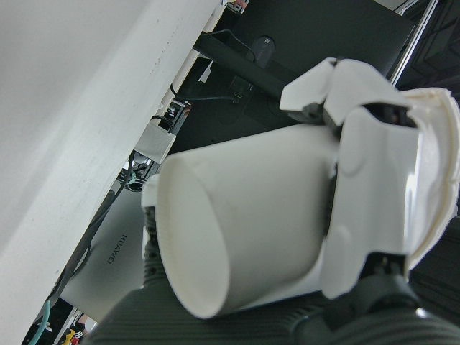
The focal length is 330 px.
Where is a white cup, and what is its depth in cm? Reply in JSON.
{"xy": [241, 205], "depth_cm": 9.8}
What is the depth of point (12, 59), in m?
0.121
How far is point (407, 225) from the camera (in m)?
0.087
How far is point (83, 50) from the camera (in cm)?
16.8
